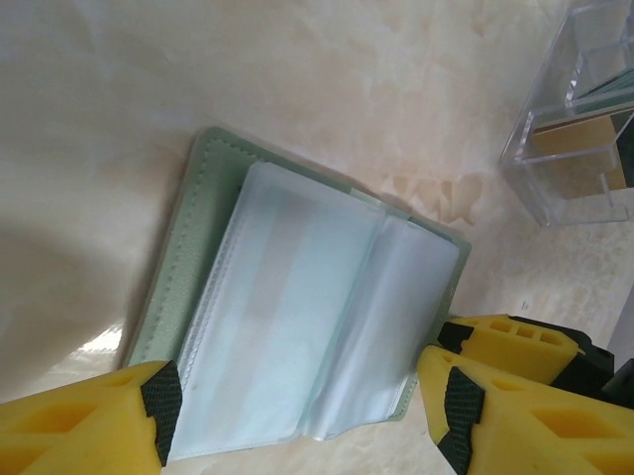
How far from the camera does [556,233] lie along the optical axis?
0.305 metres

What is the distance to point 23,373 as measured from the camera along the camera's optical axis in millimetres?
94

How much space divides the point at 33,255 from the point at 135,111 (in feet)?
0.133

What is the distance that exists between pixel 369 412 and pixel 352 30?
163 mm

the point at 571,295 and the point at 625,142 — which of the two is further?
the point at 571,295

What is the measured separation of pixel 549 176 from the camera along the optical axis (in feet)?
0.765

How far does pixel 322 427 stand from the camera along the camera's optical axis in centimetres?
16.1

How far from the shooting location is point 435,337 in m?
0.215

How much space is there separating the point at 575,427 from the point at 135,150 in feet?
0.361

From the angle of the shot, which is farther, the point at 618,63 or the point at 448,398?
the point at 618,63

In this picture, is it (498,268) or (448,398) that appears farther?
(498,268)

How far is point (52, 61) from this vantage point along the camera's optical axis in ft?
0.262

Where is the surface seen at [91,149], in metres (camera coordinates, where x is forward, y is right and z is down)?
(0.089, -0.050, -0.021)

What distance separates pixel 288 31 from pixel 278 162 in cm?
3.8

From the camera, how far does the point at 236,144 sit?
11.1 centimetres

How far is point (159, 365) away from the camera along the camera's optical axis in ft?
0.284

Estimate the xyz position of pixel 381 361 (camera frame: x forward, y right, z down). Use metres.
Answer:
(0.178, 0.033, 0.055)
